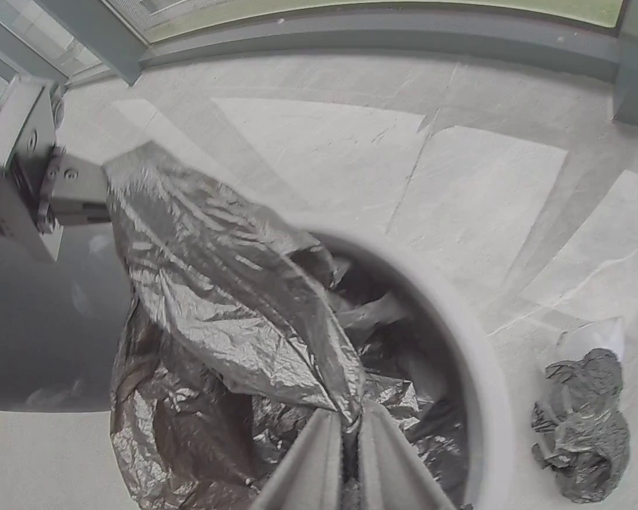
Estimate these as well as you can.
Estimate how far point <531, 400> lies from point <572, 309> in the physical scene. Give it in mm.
About 110 mm.
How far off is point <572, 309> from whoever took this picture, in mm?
About 267 mm.
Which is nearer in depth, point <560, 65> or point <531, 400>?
Point <531, 400>.
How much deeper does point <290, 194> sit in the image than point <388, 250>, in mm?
About 341 mm.
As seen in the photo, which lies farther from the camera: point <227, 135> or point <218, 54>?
Point <218, 54>.
